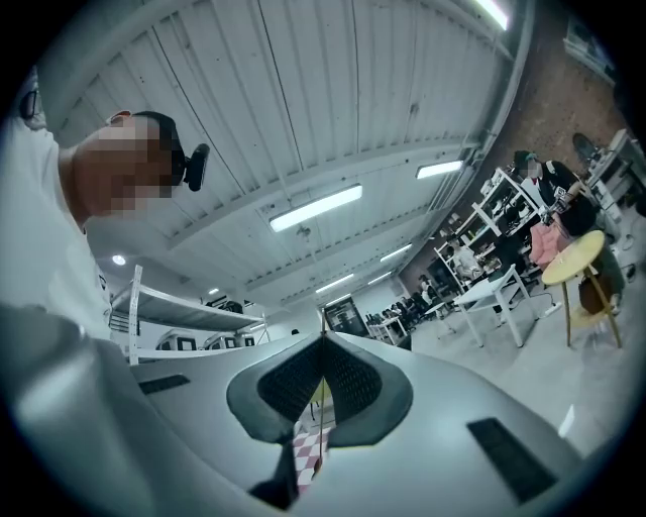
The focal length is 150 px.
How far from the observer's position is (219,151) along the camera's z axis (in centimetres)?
110.4

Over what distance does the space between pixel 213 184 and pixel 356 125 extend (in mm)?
1700

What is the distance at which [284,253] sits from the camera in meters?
2.924

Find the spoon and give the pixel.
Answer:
(321,409)

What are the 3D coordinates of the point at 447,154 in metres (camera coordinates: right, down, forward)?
(2.429, -2.008, 2.177)

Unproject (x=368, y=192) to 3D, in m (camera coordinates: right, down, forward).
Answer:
(0.764, -1.101, 2.431)

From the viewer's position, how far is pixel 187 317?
120.2cm

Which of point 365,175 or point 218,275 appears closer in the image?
point 365,175

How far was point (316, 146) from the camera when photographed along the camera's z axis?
1477 millimetres

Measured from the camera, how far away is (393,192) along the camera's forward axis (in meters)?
2.678

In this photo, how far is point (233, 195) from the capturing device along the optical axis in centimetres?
154.4

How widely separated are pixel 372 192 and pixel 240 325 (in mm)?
3088

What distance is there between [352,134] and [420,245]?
4.330 m

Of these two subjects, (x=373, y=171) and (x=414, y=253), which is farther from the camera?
(x=414, y=253)

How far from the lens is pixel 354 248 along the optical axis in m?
3.771

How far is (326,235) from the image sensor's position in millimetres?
2988

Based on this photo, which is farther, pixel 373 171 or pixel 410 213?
pixel 410 213

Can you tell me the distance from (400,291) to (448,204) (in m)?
3.129
